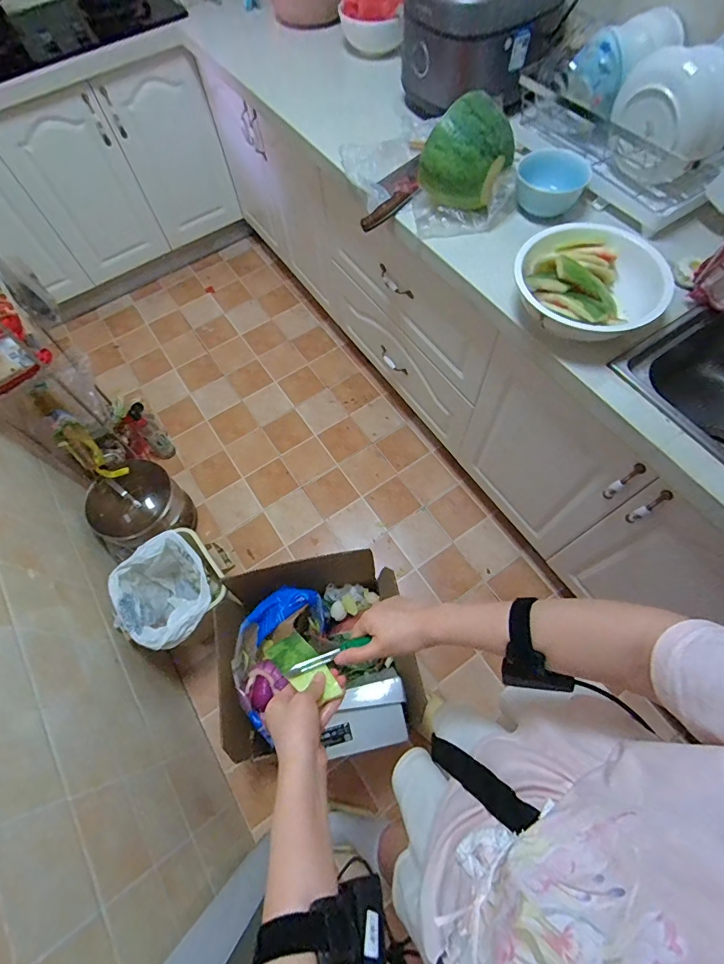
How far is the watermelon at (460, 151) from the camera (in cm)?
82.8
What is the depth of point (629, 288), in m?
0.69
